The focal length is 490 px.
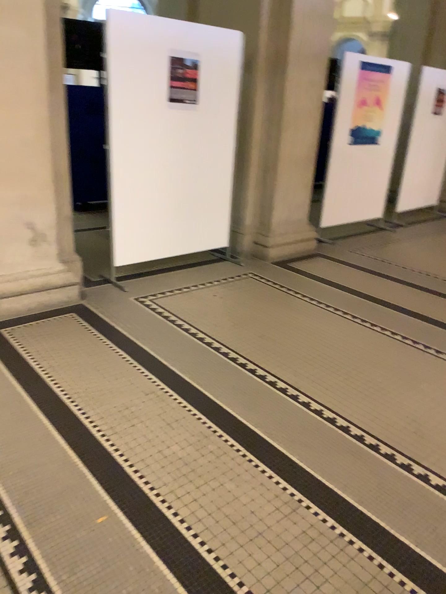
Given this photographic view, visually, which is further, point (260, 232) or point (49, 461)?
point (260, 232)

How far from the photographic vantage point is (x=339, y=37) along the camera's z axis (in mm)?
4520

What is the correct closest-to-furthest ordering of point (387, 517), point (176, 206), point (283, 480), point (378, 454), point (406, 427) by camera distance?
1. point (387, 517)
2. point (283, 480)
3. point (378, 454)
4. point (406, 427)
5. point (176, 206)

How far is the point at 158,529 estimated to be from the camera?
5.67 ft

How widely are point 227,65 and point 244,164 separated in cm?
89

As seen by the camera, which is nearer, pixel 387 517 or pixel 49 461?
pixel 387 517

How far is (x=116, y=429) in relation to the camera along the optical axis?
2236mm

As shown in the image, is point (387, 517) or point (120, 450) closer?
point (387, 517)

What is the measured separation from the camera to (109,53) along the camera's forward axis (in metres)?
3.44

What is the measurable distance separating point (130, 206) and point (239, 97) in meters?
1.44

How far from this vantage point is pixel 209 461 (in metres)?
2.08

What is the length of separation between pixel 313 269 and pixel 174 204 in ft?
4.68

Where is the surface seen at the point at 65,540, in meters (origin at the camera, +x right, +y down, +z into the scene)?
(-0.53, 0.85, 1.68)

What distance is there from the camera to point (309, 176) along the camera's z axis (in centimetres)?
477

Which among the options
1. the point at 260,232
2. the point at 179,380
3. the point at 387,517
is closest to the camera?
the point at 387,517

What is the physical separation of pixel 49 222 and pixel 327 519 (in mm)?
2534

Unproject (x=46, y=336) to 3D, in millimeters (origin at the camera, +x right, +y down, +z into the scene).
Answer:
(-1081, 283, 3037)

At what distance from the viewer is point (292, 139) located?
457 centimetres

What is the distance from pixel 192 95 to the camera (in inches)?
152

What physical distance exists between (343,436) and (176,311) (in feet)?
5.26

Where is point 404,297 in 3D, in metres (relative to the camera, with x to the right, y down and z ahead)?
(1.50, 0.05, 4.06)

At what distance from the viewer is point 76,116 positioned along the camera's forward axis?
341cm

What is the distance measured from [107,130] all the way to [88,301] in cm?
124
